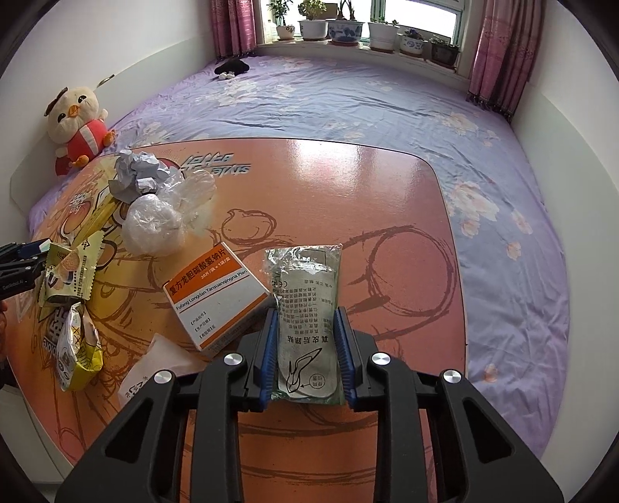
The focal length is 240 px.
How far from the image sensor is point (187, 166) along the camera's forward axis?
0.222 m

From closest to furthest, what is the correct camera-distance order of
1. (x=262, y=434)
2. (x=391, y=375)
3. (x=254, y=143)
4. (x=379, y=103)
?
(x=391, y=375)
(x=262, y=434)
(x=254, y=143)
(x=379, y=103)

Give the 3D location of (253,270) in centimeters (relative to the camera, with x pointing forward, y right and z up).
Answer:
(14.9, -3.6, -1.0)

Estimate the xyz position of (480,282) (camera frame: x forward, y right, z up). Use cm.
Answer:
(39.5, 35.1, -5.6)

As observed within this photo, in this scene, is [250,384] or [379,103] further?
[379,103]

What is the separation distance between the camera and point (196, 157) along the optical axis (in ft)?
0.763

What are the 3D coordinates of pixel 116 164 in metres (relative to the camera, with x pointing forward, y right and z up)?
(0.160, -0.186, 0.088)

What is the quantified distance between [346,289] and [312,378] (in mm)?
57

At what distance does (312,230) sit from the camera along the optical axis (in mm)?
166

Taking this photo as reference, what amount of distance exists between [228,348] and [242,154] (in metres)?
0.193

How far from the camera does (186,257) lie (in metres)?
0.155

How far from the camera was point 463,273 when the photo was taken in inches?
16.17

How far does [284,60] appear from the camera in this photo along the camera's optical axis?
1220 mm

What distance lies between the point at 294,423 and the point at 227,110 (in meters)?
1.074

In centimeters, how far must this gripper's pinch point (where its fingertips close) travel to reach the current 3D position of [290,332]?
2.1

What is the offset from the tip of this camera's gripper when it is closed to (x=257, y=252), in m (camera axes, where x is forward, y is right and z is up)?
(0.027, -0.036, 0.038)

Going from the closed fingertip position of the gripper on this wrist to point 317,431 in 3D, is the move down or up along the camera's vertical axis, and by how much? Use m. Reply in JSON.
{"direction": "down", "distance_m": 0.052}

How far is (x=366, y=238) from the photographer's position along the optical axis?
0.528 feet

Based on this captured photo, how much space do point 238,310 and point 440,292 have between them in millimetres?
123

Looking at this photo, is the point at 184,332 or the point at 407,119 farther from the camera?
the point at 407,119

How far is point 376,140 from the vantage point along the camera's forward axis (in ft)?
2.244

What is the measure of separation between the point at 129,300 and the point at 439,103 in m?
1.340

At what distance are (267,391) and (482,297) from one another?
47.5 cm

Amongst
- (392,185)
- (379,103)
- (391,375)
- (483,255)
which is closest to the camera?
(391,375)

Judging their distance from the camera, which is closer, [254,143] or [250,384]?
[250,384]

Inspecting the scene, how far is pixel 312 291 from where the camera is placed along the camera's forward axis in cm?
12.1

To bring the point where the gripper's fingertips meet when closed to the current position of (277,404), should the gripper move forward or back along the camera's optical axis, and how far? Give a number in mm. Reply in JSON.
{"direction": "back", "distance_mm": 26}
